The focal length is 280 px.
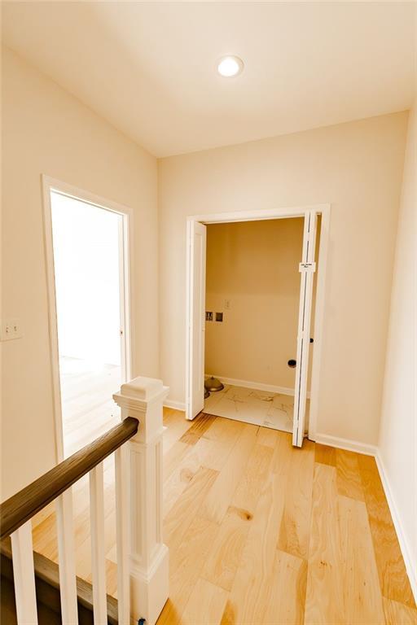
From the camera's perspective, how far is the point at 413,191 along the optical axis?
187cm

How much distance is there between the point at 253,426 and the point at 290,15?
3.01 metres

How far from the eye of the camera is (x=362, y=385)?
2.41 m

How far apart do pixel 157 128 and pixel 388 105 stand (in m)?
1.80

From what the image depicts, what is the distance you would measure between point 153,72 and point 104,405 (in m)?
3.19

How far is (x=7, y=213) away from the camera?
62.2 inches

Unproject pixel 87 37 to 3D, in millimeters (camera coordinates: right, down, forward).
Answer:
(-653, -1489, 1491)

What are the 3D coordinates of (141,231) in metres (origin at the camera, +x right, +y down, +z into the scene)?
(-0.68, -0.82, 2.80)

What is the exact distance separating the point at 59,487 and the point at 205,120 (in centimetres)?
257

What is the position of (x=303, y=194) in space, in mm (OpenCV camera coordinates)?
(840, -1041, 2443)

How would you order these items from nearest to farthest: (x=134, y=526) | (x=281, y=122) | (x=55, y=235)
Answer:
(x=134, y=526) < (x=281, y=122) < (x=55, y=235)

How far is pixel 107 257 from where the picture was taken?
187 inches

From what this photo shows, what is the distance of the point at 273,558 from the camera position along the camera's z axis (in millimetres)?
1496

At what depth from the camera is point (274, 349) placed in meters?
3.70

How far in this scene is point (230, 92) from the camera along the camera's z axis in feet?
6.26

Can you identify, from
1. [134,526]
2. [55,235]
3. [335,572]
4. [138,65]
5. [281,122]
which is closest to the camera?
[134,526]

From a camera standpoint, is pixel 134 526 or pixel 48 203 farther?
pixel 48 203

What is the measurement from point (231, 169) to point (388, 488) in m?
2.92

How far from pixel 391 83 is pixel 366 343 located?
186 cm

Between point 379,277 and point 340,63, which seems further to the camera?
point 379,277

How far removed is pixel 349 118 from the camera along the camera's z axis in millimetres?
2205

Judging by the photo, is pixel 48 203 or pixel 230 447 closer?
pixel 48 203

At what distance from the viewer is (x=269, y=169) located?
8.30ft
